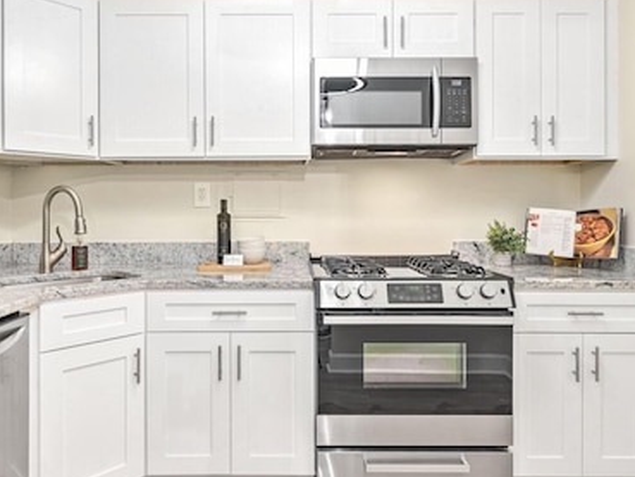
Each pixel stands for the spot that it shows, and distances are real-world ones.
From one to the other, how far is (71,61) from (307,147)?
111cm

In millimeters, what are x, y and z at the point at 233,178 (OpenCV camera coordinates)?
(-440, -314, 2928)

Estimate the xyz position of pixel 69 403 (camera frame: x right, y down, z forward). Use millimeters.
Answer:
(-906, 601, 2059)

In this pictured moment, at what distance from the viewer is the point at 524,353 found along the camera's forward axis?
7.80 feet

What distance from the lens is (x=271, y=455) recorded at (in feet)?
7.72

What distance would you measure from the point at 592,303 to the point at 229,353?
4.89 feet

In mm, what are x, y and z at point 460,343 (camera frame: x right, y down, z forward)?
(560, 412, 2291)

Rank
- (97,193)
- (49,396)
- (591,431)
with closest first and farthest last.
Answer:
(49,396)
(591,431)
(97,193)

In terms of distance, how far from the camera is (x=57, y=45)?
2.39 meters

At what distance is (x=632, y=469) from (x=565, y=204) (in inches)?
50.7

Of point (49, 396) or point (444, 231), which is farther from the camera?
point (444, 231)

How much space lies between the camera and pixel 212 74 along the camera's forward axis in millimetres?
2568

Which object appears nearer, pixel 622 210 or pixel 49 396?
pixel 49 396

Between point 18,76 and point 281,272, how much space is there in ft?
4.48

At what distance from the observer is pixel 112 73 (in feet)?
8.33

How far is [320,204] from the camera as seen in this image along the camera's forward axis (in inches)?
117

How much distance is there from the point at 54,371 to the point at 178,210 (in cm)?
113

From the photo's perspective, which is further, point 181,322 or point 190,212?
point 190,212

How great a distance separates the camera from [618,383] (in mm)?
2387

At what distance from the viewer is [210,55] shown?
256 centimetres

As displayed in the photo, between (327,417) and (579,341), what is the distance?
3.50ft

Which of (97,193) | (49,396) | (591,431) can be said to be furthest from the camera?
(97,193)

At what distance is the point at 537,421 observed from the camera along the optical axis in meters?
2.39
